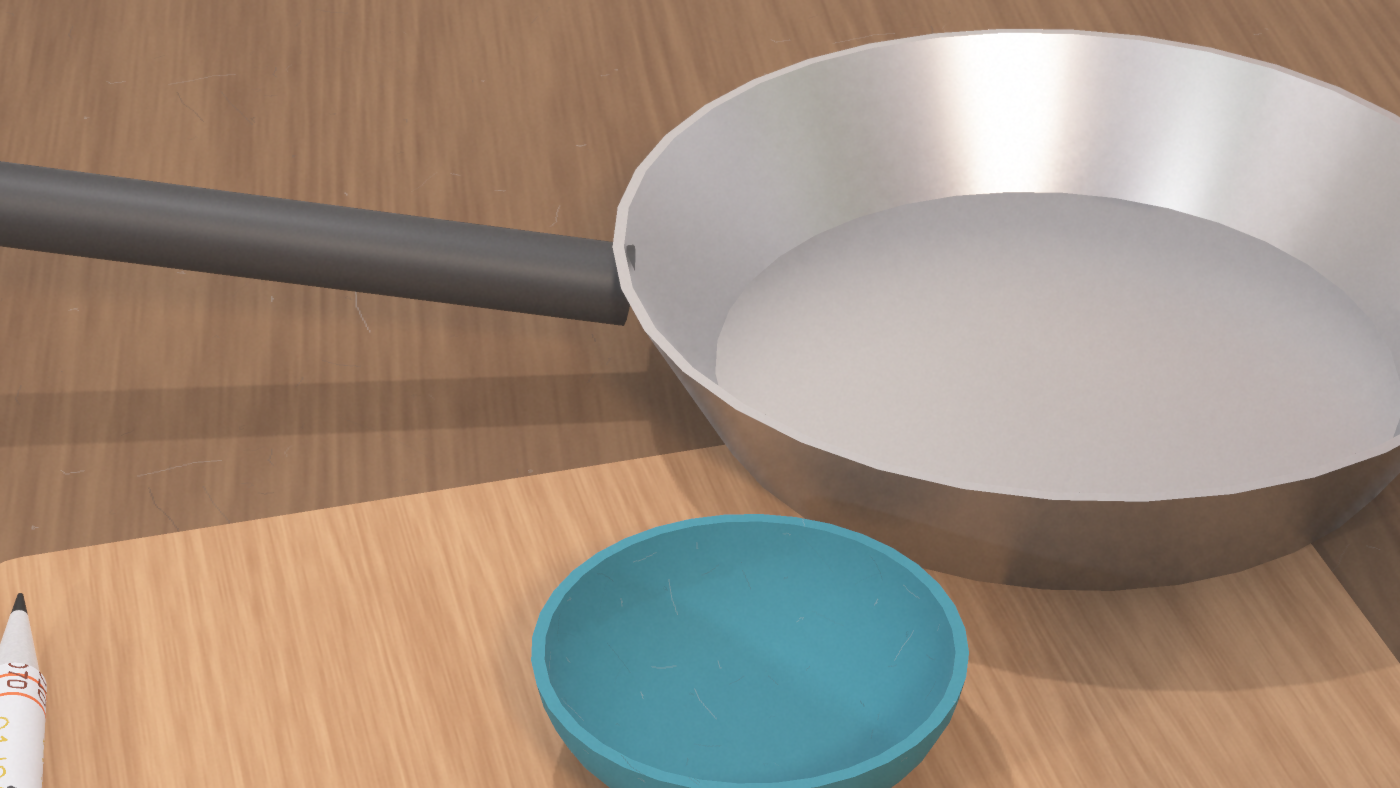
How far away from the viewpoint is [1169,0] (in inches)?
37.71

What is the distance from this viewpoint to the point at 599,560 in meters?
0.646

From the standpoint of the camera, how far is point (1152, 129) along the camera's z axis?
832mm

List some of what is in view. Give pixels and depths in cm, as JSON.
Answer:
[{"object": "bowl", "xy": [749, 657], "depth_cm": 65.8}]

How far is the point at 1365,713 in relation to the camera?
2.123ft

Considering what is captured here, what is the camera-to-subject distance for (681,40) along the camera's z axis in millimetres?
936

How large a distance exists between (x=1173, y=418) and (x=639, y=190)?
157 mm

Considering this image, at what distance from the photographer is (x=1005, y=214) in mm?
828

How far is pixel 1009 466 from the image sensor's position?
722 mm

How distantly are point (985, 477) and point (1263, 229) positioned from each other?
150 millimetres

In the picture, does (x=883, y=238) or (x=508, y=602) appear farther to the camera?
(x=883, y=238)

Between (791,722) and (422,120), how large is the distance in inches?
12.54

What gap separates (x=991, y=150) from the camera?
83.8 cm

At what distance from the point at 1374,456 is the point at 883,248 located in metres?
0.198

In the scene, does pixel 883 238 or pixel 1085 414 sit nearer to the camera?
pixel 1085 414

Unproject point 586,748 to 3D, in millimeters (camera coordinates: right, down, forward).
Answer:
(-24, 76, 594)

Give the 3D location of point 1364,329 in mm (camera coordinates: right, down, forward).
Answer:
(185, -18, 775)

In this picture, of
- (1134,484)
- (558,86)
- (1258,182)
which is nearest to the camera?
(1134,484)
